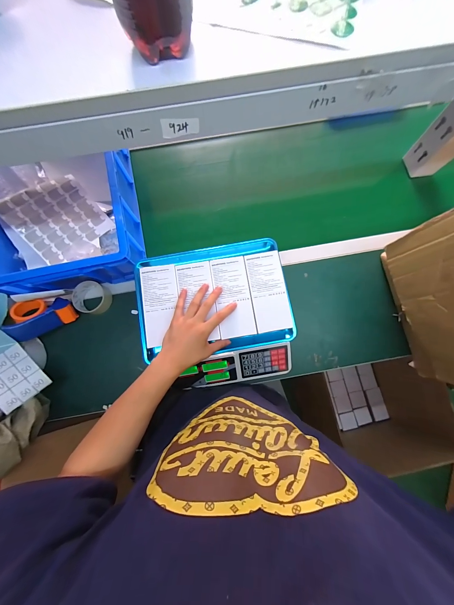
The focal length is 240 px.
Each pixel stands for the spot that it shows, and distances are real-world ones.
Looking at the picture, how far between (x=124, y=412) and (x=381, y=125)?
1.07 m

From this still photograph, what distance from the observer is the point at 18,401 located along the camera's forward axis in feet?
1.77

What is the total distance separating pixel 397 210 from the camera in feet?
2.34

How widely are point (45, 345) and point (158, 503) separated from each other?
61.3 cm

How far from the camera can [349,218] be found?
0.75 metres

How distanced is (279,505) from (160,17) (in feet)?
1.41

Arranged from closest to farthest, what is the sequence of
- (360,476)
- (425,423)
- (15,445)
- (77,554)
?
(77,554)
(360,476)
(15,445)
(425,423)

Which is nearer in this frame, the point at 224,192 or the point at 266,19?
the point at 266,19

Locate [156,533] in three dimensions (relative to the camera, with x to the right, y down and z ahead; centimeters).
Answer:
(-5.6, 18.3, 18.8)

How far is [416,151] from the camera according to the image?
0.69m

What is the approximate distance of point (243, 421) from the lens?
350mm

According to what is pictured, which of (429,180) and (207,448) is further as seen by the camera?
(429,180)

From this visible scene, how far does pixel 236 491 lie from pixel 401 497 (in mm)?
181

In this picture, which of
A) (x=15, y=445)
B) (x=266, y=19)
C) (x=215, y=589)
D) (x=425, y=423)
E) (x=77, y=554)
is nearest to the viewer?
(x=215, y=589)

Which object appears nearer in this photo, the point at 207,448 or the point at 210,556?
the point at 210,556

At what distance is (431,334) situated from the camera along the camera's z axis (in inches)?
19.45

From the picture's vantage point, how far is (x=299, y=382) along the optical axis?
79.4cm

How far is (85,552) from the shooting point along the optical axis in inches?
7.24

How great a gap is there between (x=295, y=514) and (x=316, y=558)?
0.121 feet

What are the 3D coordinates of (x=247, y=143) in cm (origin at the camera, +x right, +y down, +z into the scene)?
(6.5, -50.3, 75.1)

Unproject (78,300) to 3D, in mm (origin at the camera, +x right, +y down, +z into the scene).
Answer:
(-400, -5, 642)

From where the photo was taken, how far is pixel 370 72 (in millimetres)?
229

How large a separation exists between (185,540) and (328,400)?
721mm
